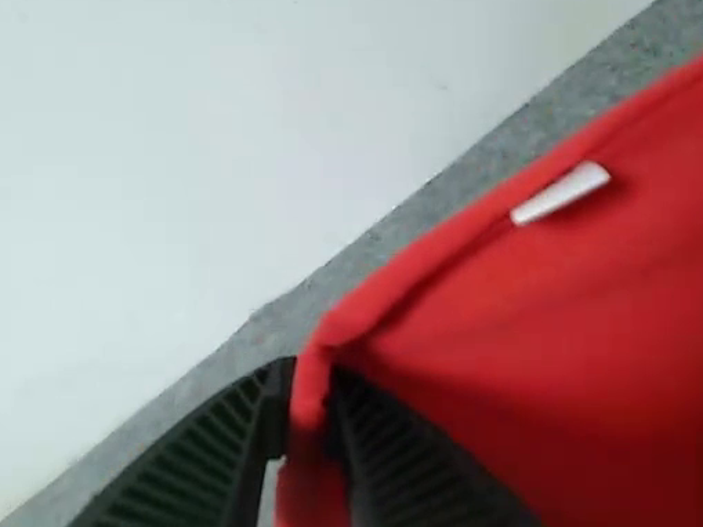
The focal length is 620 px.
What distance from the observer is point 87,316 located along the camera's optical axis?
1.200 feet

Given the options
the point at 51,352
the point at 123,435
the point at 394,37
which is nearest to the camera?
the point at 394,37

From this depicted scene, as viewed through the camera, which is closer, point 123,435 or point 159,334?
point 159,334

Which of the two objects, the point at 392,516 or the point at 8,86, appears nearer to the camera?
the point at 392,516

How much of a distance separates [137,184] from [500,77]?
0.201 metres

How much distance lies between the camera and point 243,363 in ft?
1.276

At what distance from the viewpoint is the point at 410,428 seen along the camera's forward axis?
0.108 meters

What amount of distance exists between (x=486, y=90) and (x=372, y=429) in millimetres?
271

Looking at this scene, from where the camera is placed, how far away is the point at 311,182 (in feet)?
1.145

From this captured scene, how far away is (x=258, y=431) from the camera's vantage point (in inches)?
4.36

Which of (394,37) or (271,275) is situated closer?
(394,37)

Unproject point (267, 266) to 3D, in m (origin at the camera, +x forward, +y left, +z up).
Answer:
(0.377, 0.051, -0.002)

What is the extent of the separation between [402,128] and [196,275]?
14.7cm

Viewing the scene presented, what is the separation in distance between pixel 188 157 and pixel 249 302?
0.351 ft

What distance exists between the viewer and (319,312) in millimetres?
369

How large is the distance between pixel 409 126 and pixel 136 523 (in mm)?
287

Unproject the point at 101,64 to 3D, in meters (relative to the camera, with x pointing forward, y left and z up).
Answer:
(0.282, 0.113, 0.090)

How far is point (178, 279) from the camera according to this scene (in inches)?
14.41

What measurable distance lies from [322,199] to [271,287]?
6.9 centimetres

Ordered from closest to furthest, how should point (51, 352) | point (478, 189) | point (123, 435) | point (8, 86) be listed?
point (8, 86)
point (478, 189)
point (51, 352)
point (123, 435)

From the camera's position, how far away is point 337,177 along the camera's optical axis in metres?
0.351

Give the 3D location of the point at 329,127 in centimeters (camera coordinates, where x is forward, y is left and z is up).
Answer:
(33.2, 1.2, 7.2)

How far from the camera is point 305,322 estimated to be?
0.373 meters
